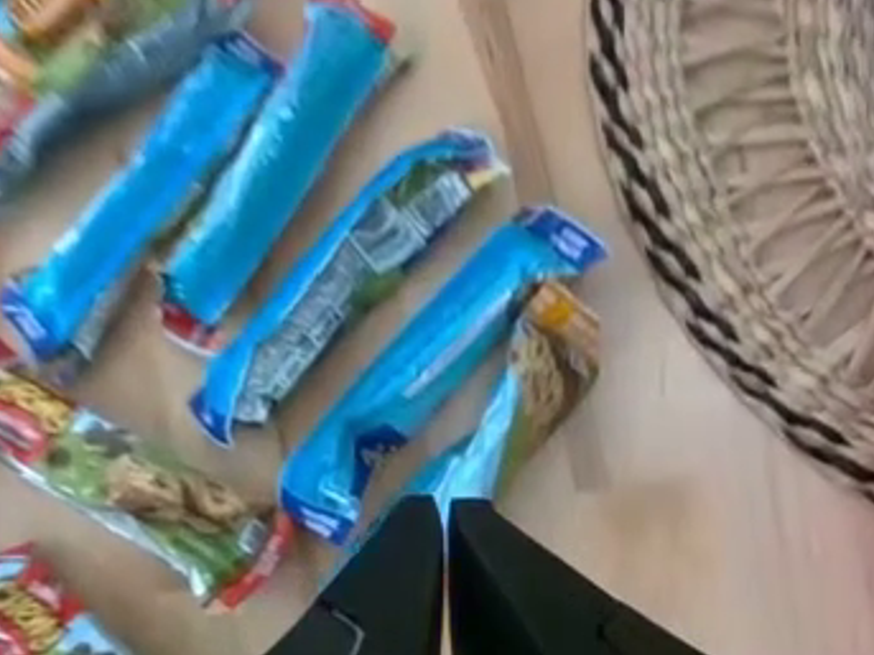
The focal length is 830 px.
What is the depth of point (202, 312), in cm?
27.3
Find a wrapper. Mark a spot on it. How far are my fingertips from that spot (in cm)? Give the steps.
Where the fingertips would meet: pixel (443, 532), depth ≈ 11.0 cm
Wrapper: pixel (544, 248), depth ≈ 25.7 cm
Ahead = object depth − fingertip depth = 25.7 − 11.0 = 14.7 cm
Right of the fingertips ≈ 4.5 cm
Down from the fingertips ≈ -6.2 cm
Straight-line distance = √(ahead² + right² + down²) = √(14.7² + 4.5² + (-6.2)²) = 16.6 cm
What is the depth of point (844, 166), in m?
0.265
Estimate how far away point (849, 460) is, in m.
0.255
